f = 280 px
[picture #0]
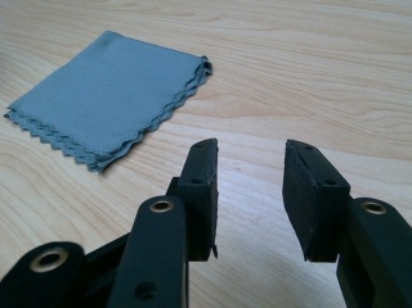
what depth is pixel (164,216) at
0.068 metres
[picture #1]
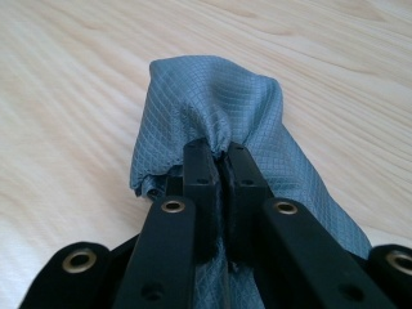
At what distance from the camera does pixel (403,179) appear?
0.156 metres
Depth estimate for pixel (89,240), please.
0.133 metres
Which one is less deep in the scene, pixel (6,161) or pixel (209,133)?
Pixel (209,133)
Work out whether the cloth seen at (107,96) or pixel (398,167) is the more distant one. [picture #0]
The cloth seen at (107,96)
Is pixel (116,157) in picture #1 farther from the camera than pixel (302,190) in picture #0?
Yep
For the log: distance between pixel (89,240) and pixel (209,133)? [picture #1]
0.081 metres
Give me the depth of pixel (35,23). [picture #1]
0.215 metres
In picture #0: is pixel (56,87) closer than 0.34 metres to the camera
Yep
